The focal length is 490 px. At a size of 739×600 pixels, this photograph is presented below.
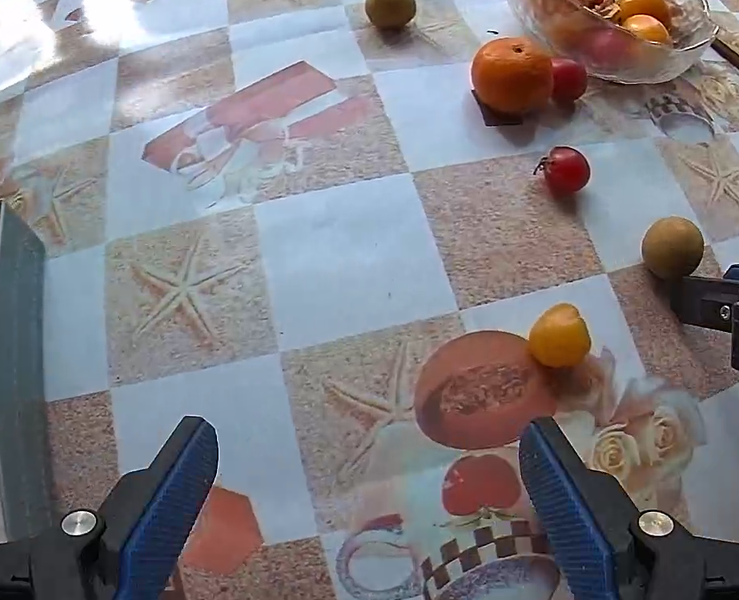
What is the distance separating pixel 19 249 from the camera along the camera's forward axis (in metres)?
0.16

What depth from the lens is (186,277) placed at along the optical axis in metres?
0.18

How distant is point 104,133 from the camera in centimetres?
21.0

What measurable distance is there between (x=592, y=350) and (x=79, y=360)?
0.20m

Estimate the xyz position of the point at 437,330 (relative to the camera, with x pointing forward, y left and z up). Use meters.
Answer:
(0.175, -0.024, -0.011)

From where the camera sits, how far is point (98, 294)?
177mm

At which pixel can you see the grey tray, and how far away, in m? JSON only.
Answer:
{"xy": [18, 306], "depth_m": 0.153}

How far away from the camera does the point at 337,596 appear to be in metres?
0.14

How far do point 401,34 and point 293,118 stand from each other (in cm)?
8.4

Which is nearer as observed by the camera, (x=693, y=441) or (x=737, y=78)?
(x=693, y=441)

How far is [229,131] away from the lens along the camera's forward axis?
20.9 cm

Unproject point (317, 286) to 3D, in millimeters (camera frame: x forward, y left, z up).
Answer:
(180, 19, 5)

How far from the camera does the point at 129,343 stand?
170mm

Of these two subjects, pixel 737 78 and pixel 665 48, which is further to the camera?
pixel 737 78

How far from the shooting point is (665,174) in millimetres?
207

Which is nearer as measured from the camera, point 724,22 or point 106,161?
point 106,161

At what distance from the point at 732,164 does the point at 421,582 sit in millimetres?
259

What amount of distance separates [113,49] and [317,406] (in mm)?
239
